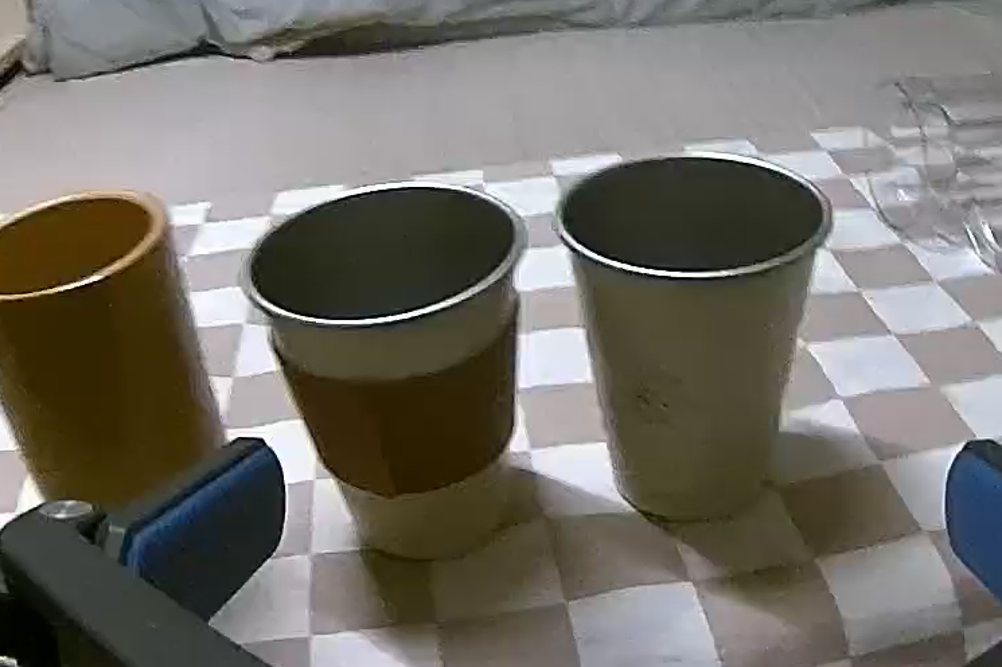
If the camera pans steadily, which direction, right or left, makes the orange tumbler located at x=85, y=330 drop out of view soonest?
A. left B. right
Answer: B. right
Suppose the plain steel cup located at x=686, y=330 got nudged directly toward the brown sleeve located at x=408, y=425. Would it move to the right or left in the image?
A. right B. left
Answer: B. left
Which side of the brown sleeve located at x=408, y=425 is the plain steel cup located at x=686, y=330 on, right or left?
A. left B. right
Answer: B. right
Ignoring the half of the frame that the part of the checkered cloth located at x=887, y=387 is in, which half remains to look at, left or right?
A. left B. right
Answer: A. left
